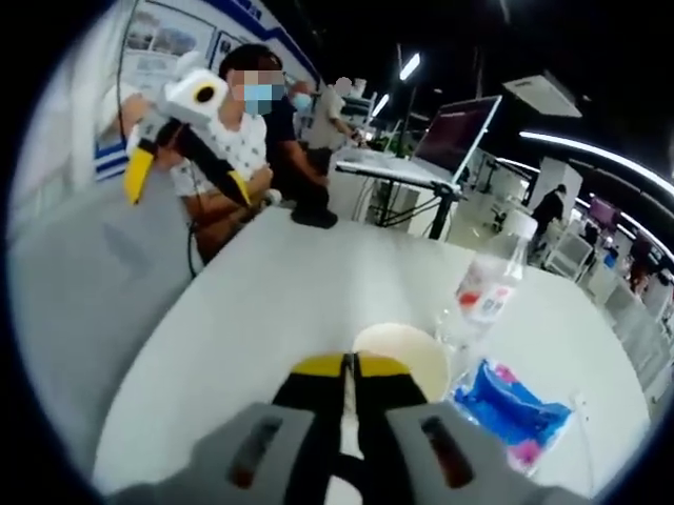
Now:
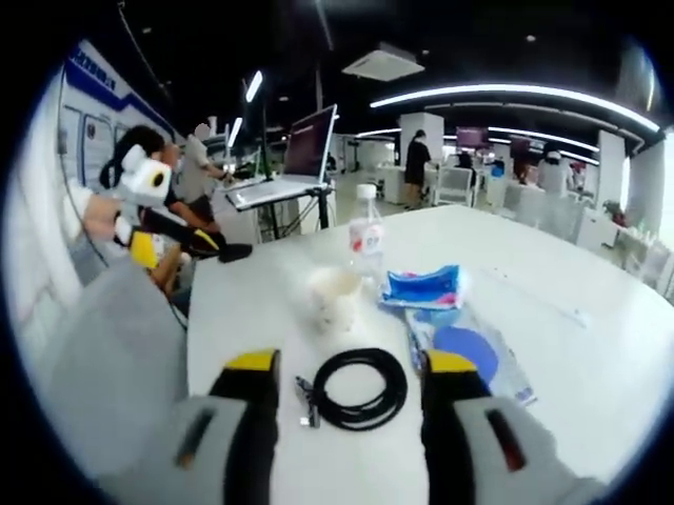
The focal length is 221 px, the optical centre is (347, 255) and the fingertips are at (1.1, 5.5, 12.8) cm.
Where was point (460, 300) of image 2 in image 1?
[538, 463]
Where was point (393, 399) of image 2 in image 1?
out of view
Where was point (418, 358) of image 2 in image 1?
out of view
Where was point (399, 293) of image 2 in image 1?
[478, 400]
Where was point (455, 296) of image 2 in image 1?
[538, 453]
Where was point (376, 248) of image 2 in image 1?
[490, 318]
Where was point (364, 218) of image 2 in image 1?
[497, 262]
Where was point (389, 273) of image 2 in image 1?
[484, 362]
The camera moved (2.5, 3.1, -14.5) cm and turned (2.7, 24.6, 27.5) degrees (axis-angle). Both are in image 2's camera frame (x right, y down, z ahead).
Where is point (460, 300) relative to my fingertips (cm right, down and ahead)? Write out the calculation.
In image 1: (538, 463)
Lens distortion: too large to triangulate
Estimated depth ≈ 27.7 cm
Right of the camera ≈ 16.0 cm
Down from the camera ≈ 6.3 cm
From the fingertips = (right, down, depth) - fingertips = (16.0, 6.3, 27.7) - (1.1, 5.5, 12.8) = (14.9, 0.8, 14.9) cm
If I closed now, would that point be between the fingertips? no
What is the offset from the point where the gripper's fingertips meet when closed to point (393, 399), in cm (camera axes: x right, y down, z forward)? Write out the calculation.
In image 1: out of view, so can't triangulate
Estimated depth ≈ 18.6 cm
Right of the camera ≈ 4.7 cm
Down from the camera ≈ 14.6 cm
From the fingertips = (right, down, depth) - fingertips = (4.7, 14.6, 18.6) - (1.1, 5.5, 12.8) = (3.6, 9.1, 5.8) cm
If I closed now, would that point be between the fingertips? no
